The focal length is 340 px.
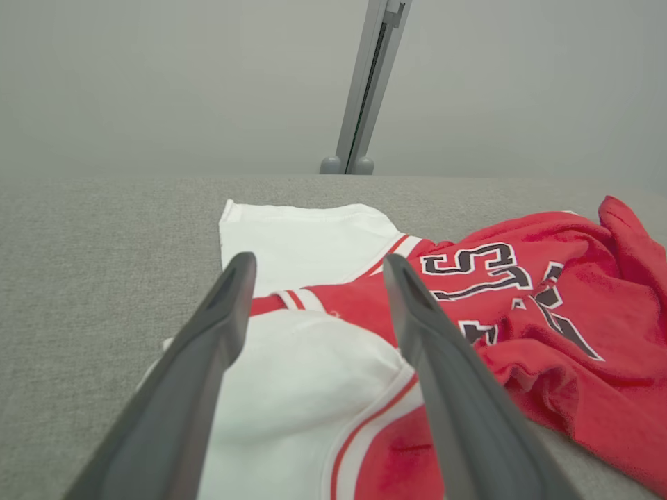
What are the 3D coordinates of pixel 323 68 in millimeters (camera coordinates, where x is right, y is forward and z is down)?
(-16, 540, -293)

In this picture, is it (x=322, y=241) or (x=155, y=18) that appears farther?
(x=155, y=18)

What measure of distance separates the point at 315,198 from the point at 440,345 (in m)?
0.250

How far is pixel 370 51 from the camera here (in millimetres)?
540

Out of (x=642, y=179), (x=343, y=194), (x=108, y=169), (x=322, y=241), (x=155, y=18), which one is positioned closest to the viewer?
(x=322, y=241)

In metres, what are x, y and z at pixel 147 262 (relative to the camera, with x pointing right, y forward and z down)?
(-0.118, 0.215, 0.008)

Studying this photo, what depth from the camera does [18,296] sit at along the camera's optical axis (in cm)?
18.0

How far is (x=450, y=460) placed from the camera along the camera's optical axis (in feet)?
0.206

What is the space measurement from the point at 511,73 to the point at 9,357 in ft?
2.535

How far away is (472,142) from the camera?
70.9 centimetres

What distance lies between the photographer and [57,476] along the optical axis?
0.415ft

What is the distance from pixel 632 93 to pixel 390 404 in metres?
0.952

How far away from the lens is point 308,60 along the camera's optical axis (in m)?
0.526

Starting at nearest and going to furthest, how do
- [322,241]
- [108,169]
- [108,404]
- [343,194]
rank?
1. [108,404]
2. [322,241]
3. [343,194]
4. [108,169]

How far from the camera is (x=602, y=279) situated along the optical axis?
262 millimetres

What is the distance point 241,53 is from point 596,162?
0.866m

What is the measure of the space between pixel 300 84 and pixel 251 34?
10.3 cm

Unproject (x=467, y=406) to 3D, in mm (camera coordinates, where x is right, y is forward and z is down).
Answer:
(25, 64, 29)

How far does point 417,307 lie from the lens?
0.275ft

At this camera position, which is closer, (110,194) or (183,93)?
(110,194)

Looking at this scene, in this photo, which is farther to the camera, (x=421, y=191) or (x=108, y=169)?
(x=108, y=169)

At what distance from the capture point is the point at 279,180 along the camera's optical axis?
0.333m

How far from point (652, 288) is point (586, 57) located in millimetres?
603
